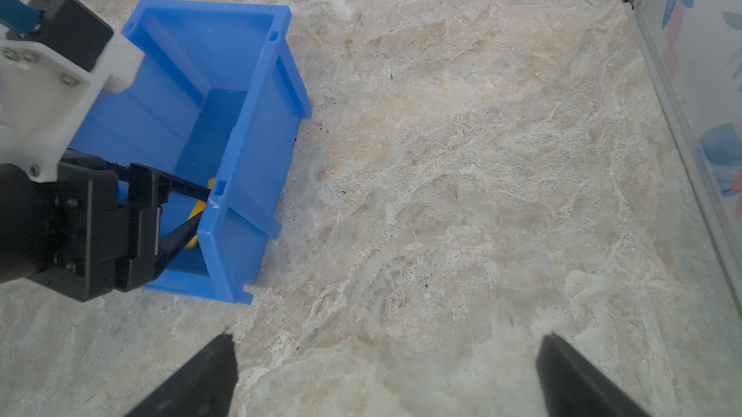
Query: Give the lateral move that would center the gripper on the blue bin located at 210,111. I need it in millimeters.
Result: 228 millimeters left
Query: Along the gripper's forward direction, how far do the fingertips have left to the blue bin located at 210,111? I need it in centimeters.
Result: 31.3 centimeters
